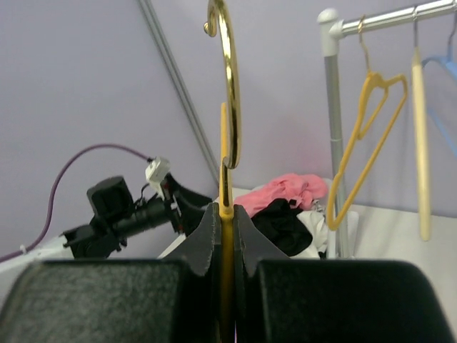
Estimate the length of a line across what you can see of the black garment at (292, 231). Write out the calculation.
Actual span ~ 13.4 cm
Endpoints: (267, 206), (307, 246)
Span in the image = sqrt((307 - 267)**2 + (246 - 206)**2) = 57 px
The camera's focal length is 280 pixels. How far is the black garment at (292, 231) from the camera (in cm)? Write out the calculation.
Depth = focal length * actual span / span in the image = 280 * 13.4 / 57 = 65.8 cm
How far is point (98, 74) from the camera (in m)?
0.810
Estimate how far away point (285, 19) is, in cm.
67.1
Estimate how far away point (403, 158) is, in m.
0.695
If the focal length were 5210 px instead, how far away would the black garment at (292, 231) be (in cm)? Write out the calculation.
Depth = focal length * actual span / span in the image = 5210 * 13.4 / 57 = 1224.8 cm
